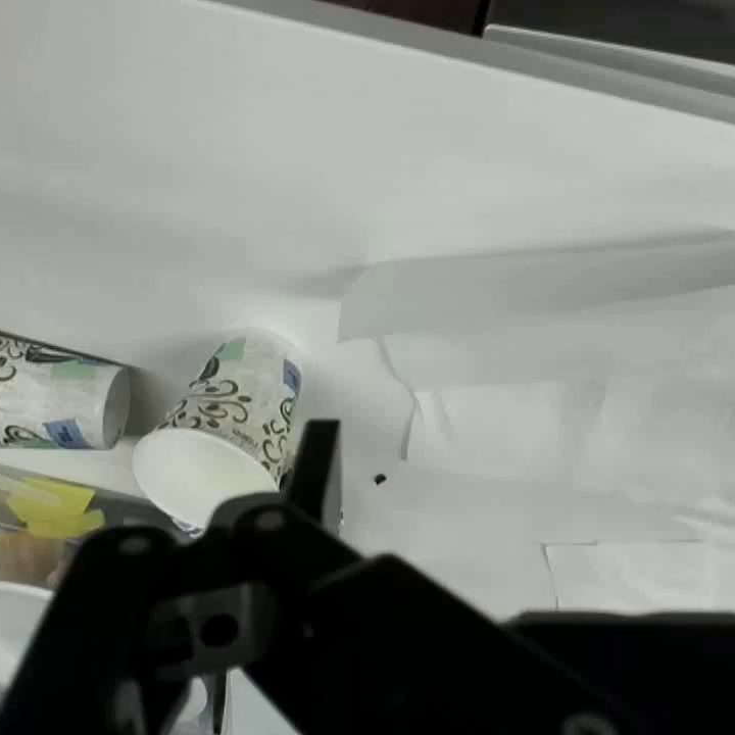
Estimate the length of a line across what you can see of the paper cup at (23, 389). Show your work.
Actual size: about 7.4 cm
Endpoints: (23, 447), (24, 340)
Size in pixels = sqrt((24 - 23)^2 + (447 - 340)^2) = 107 px
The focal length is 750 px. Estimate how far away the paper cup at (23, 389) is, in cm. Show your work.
Distance from the camera = focal length * actual size / size in pixels = 750 * 7.4 / 107 = 51.9 cm
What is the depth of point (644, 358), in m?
0.457
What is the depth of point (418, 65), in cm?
37.0
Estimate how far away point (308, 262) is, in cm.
45.9
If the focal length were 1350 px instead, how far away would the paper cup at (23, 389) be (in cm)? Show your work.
Distance from the camera = focal length * actual size / size in pixels = 1350 * 7.4 / 107 = 93.4 cm
